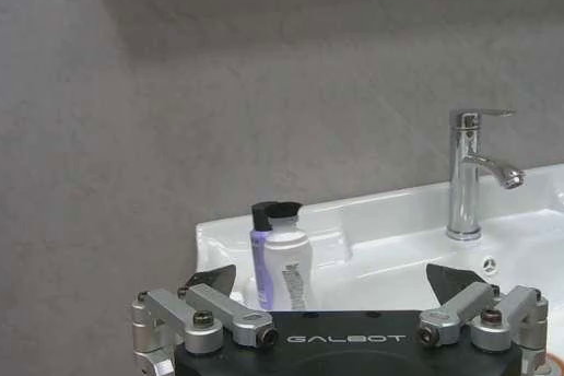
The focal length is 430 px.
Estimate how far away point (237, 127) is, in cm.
61.5
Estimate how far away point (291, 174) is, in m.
0.64
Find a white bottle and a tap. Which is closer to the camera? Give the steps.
White bottle: at (288, 245), depth ~ 37.9 cm
Tap: at (467, 161), depth ~ 60.3 cm
Compare the depths: 37.9 < 60.3
Closer to the camera: white bottle
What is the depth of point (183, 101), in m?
0.59
